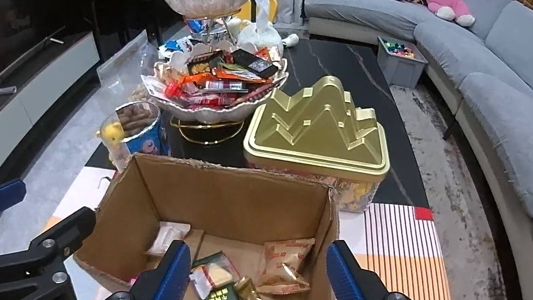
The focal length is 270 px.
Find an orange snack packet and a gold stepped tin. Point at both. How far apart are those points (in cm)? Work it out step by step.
Orange snack packet: at (280, 279), depth ~ 30.7 cm
Gold stepped tin: at (314, 134), depth ~ 35.2 cm
Offset across the image ~ 18.2 cm
Depth offset = 35.2 - 30.7 = 4.5 cm
Distance = sqrt(offset across the image**2 + depth offset**2) = sqrt(18.2**2 + 4.5**2) = 18.7 cm
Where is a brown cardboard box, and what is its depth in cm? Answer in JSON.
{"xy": [235, 210], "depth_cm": 33.5}
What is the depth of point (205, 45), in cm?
60.3
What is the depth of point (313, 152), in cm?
36.3
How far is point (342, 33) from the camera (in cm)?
161.0
